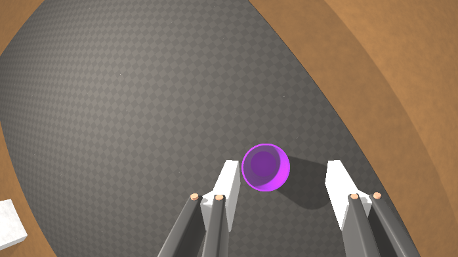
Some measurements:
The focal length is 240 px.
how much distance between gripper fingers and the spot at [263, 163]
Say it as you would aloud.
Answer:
three hundred twenty-four millimetres
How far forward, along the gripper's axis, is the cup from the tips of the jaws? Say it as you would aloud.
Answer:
two hundred eighty-one millimetres
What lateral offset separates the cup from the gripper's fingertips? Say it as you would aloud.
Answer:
left by eighteen millimetres
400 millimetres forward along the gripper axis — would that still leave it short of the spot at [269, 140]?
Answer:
nope
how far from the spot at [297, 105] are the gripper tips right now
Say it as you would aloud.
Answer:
three hundred fifty-four millimetres
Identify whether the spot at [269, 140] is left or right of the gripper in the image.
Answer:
left
